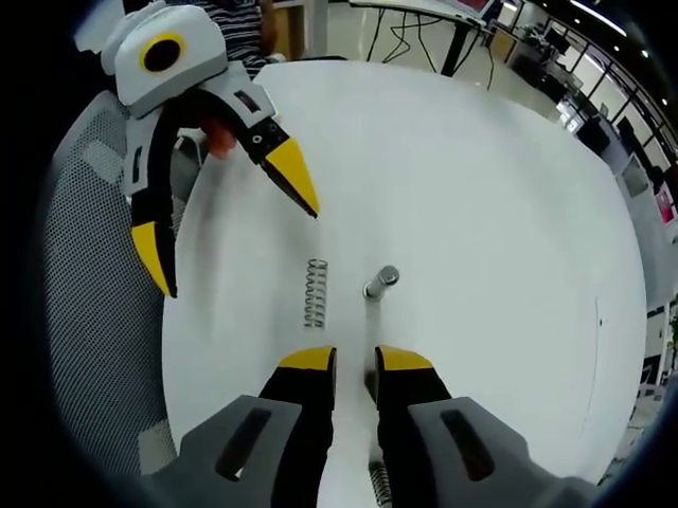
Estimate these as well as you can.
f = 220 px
The point at <424, 133> is at a depth of 244 millimeters.
Between the point at <355, 311> and the point at <502, 262>, the distance is 157 millimeters.
Seen from the camera, the point at <457, 308> lies at a depth of 173 millimeters.
The camera is separated from the point at <247, 210> by 197 millimeters.
